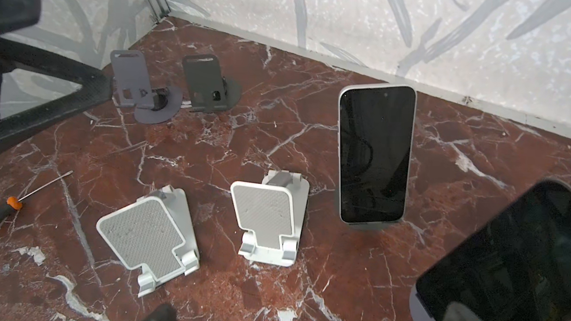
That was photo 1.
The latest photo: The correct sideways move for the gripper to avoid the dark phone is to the left.
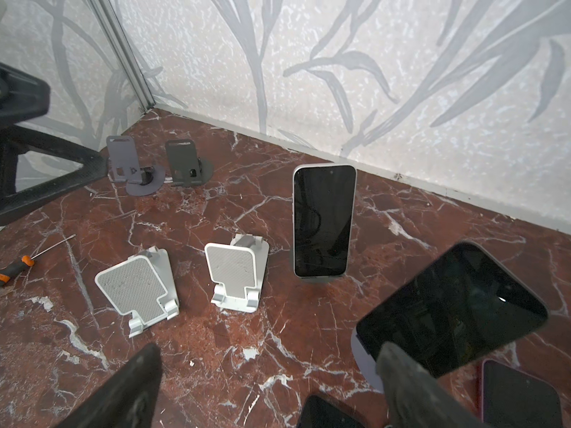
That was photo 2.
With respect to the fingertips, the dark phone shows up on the right side of the frame.
